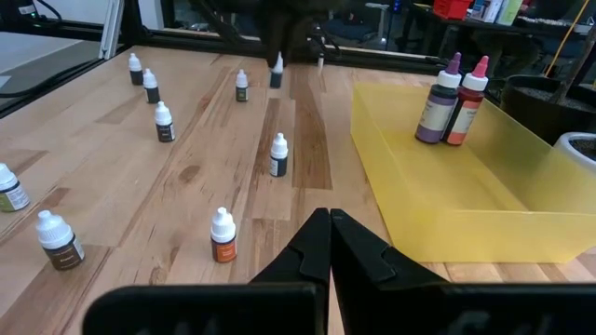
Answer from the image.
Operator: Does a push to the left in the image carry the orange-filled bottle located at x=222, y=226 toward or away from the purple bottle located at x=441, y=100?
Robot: away from
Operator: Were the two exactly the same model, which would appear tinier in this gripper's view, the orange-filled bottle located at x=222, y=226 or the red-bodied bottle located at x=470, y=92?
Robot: the red-bodied bottle
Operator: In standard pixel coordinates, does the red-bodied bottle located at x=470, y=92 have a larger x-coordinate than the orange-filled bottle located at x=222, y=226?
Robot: yes
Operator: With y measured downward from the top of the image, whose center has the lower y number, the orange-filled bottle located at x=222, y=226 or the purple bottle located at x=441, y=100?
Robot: the purple bottle
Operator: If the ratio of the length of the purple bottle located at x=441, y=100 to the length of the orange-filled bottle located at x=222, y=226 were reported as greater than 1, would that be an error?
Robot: no
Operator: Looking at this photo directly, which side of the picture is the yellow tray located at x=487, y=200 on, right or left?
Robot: right
